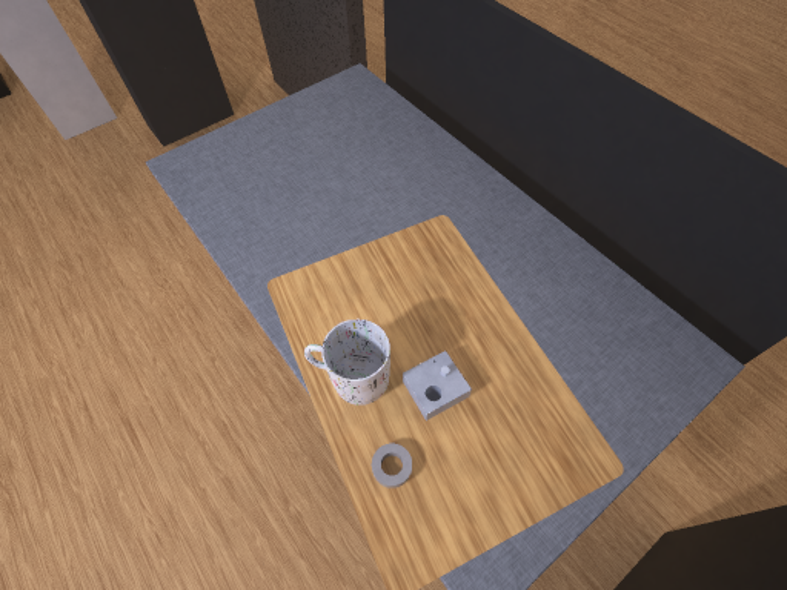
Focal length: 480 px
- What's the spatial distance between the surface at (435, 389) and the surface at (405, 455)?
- 11.2 centimeters
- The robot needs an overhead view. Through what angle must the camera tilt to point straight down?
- 32 deg
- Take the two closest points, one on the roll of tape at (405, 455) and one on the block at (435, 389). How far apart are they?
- 5.7 centimeters
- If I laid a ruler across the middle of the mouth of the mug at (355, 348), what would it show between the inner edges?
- 9.2 centimeters
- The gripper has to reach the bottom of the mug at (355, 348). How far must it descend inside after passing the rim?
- 10.2 centimeters
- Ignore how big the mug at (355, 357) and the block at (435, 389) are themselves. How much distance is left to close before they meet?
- 2.0 centimeters
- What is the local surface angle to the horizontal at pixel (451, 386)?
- 0 deg
